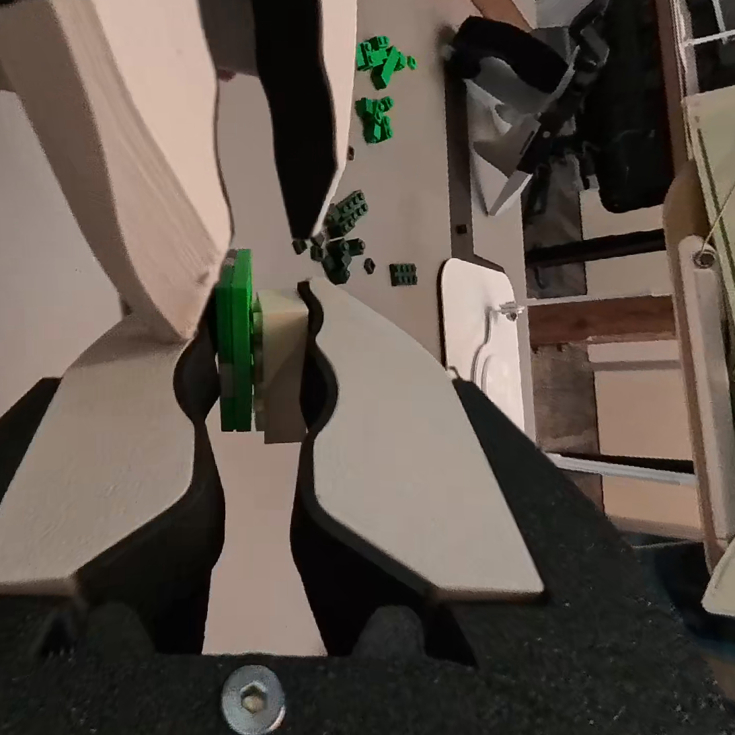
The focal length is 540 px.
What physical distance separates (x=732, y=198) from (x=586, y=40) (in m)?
0.183

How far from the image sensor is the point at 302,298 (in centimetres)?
12.0

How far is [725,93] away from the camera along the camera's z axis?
0.398 meters

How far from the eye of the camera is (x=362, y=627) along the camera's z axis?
76 millimetres

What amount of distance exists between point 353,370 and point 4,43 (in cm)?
7.0

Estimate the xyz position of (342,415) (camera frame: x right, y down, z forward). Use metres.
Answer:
(-0.005, 0.007, 0.088)

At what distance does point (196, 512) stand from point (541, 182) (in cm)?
289.3

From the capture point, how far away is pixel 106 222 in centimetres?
7.0

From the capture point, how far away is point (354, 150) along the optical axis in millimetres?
362

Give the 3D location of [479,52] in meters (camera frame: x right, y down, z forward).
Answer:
(0.091, -0.272, 0.476)

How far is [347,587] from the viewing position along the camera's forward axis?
0.074 meters

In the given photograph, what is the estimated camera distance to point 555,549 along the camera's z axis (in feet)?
0.246

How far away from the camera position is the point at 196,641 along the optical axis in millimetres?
237

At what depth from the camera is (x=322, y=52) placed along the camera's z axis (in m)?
0.107

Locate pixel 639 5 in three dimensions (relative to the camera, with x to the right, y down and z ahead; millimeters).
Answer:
(751, -1047, 1668)
